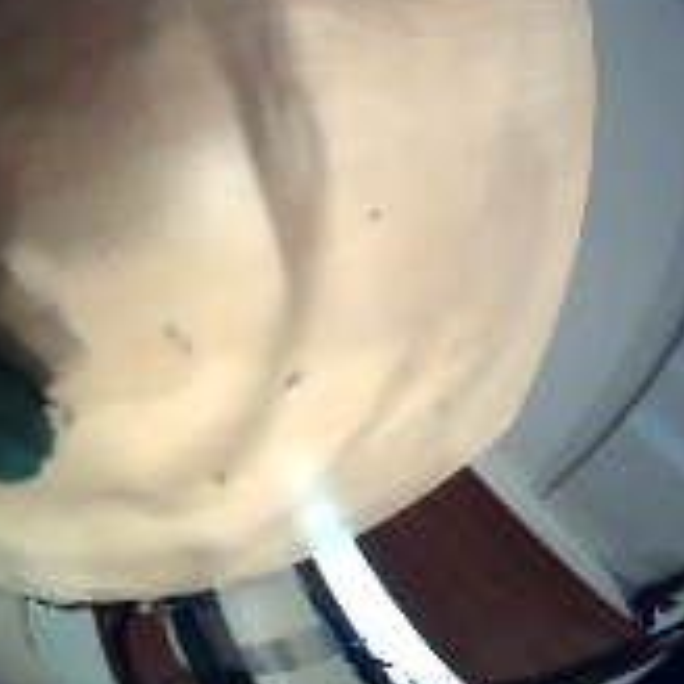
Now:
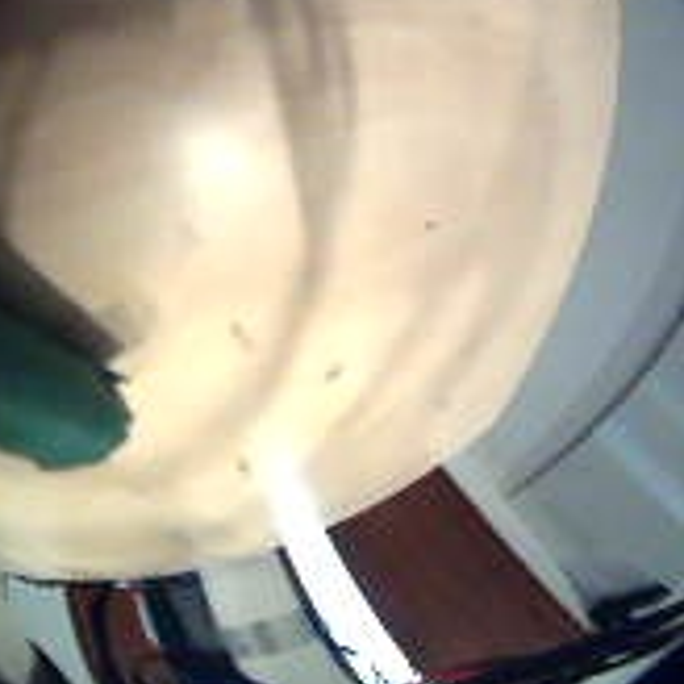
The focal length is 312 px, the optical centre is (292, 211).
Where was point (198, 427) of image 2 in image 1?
[161, 442]
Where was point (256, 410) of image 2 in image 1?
[219, 426]
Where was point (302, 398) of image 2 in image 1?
[267, 412]
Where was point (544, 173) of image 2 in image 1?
[521, 152]
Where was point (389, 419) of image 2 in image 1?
[382, 430]
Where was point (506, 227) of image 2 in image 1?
[482, 216]
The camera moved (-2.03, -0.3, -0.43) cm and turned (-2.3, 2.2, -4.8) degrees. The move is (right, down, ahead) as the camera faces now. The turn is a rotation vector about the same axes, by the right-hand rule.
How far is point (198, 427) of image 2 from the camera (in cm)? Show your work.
Same point in image 1: (161, 442)
Lens distortion: too large to triangulate
Depth by eye: about 8.5 cm
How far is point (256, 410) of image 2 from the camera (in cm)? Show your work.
Same point in image 1: (219, 426)
Lens distortion: too large to triangulate
Depth by eye: about 9.1 cm
